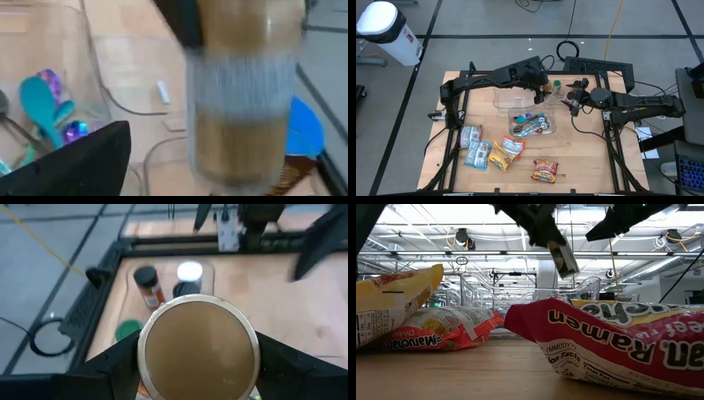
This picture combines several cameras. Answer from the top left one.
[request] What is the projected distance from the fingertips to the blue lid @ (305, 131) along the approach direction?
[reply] 12 inches
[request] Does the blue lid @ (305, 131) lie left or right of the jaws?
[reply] right
